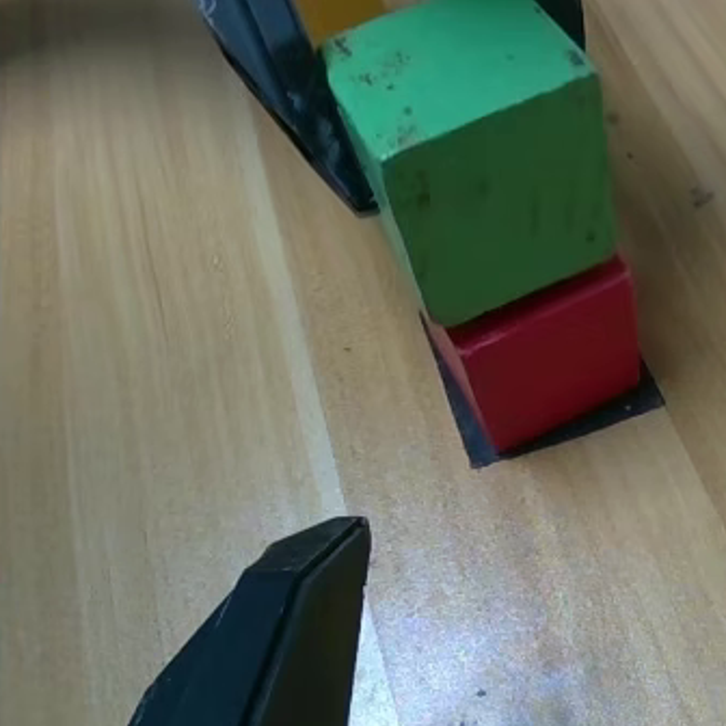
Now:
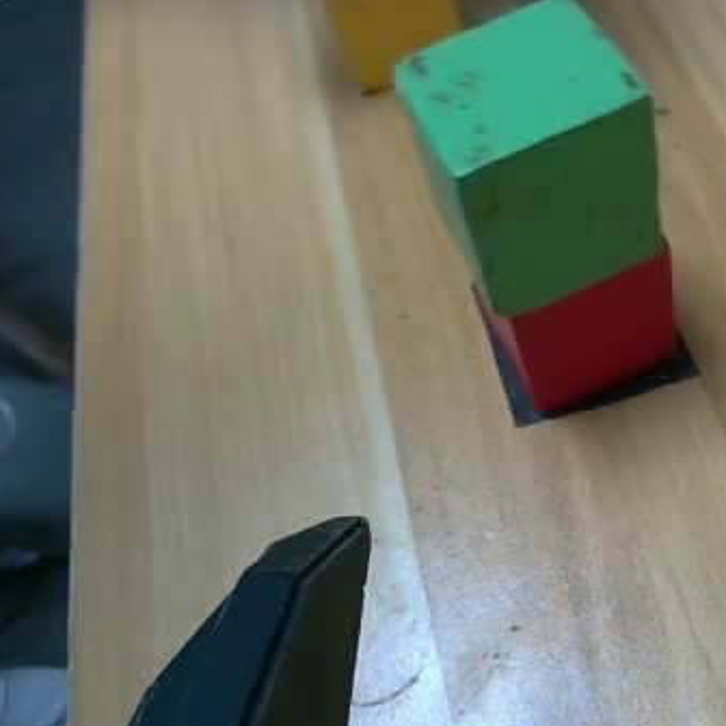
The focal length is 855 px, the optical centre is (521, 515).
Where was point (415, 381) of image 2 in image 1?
[362, 420]
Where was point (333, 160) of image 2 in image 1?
[264, 180]
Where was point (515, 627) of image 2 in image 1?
[482, 692]
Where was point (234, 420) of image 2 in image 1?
[165, 469]
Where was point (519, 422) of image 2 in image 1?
[475, 463]
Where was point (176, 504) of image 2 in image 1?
[104, 566]
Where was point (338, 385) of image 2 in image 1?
[278, 427]
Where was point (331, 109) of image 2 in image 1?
[260, 123]
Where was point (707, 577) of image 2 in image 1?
[686, 628]
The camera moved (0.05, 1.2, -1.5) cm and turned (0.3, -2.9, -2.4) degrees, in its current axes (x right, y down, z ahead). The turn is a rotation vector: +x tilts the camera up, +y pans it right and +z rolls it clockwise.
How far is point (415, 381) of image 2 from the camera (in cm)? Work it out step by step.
Match in image 1: (362, 420)
Lens distortion: small
With the camera's turn undone = (362, 420) rotated by (-0.3, 2.9, 2.4) degrees = (410, 420)
Disparity in y = 420 - 381 = 39 px
Pixels from centre = 420 - 515 = -95 px
Depth = (focal length × move down - pixels from centre × move ahead) / disparity = (855 × 1.2 - (-95) × (-1.5)) / 39 = (1026 - 142.5) / 39 = 883.5 / 39 = 22.7 cm
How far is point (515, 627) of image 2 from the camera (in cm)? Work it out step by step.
Match in image 1: (482, 692)
Lens distortion: small
With the camera's turn undone = (482, 692) rotated by (-0.3, 2.9, 2.4) degrees = (518, 696)
Disparity in y = 696 - 627 = 69 px
Pixels from centre = 696 - 515 = 181 px
Depth = (focal length × move down - pixels from centre × move ahead) / disparity = (855 × 1.2 - 181 × (-1.5)) / 69 = (1026 - (-271.5)) / 69 = 1297.5 / 69 = 18.8 cm
